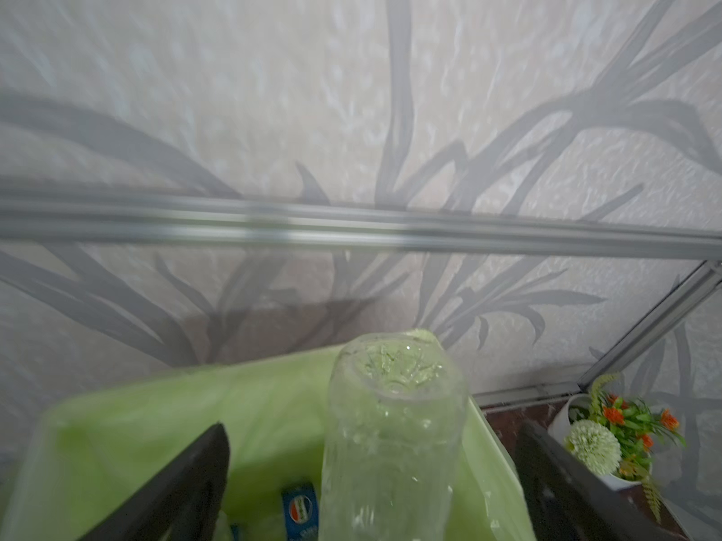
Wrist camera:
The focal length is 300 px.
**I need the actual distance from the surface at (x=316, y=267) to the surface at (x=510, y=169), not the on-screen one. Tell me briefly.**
Somewhere around 23 cm.

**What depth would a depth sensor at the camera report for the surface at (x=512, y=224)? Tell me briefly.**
It's about 34 cm away.

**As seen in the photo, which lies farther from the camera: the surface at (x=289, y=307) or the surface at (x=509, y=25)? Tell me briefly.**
That would be the surface at (x=289, y=307).

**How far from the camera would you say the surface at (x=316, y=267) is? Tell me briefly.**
The camera is 35 cm from the surface at (x=316, y=267).

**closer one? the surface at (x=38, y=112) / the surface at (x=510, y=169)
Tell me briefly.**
The surface at (x=38, y=112), it seems.

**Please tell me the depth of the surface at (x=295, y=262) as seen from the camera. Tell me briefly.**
Around 34 cm.

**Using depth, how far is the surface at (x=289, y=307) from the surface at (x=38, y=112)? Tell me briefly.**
Roughly 26 cm in a straight line.

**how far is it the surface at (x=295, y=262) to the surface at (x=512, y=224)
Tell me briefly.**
Looks like 25 cm.

